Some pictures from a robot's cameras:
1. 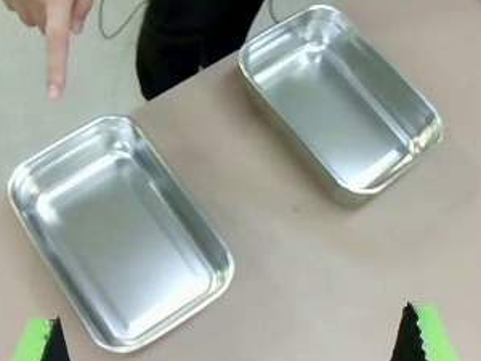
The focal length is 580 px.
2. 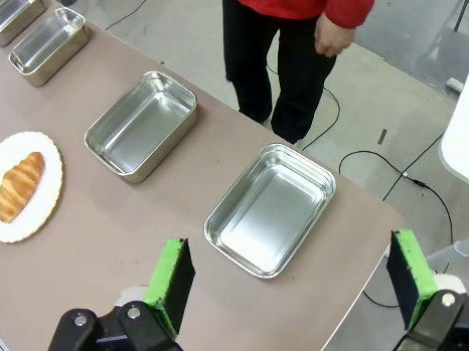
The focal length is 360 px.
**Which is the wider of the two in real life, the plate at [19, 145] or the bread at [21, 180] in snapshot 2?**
the plate

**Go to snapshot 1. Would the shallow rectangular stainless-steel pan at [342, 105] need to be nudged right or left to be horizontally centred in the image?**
left

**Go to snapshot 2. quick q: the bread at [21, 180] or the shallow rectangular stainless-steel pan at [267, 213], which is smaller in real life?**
the bread

